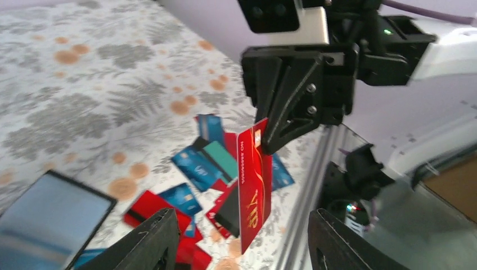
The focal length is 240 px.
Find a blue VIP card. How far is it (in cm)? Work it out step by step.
Location: (196, 167)
Endpoints: (181, 150), (213, 184)
Apparent size = √((213 − 181)² + (184 − 150)²) = 47 px
Physical size ≈ 8.7 cm
Depth = focal length × physical size ÷ apparent size = 240 × 8.7 ÷ 47 = 44.4 cm
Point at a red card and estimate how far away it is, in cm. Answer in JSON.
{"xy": [253, 160], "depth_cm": 15.5}
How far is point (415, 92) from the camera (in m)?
0.650
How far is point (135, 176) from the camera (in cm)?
39.4
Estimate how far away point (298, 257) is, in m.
0.431
